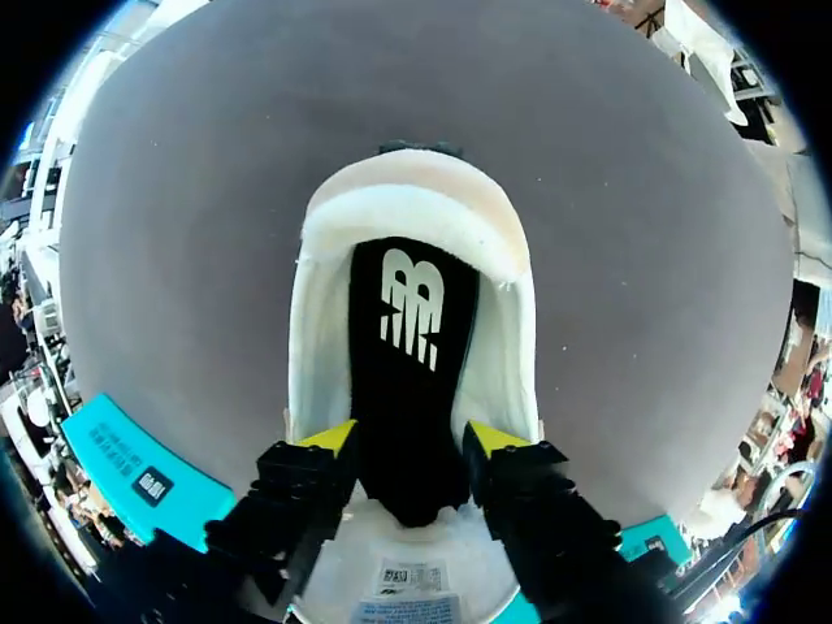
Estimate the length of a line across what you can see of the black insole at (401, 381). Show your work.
Physical size ≈ 5.4 cm
Edge pixels: (351, 379), (456, 385)
Size in pixels = √((456 - 351)² + (385 - 379)²) = 105 px
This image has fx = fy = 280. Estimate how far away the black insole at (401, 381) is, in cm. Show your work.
Depth = focal length × physical size / size in pixels = 280 × 5.4 / 105 = 14.4 cm
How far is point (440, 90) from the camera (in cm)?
13.1
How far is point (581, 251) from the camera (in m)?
0.154
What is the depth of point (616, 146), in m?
0.130
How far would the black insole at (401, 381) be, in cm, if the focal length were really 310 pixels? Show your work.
Depth = focal length × physical size / size in pixels = 310 × 5.4 / 105 = 15.9 cm
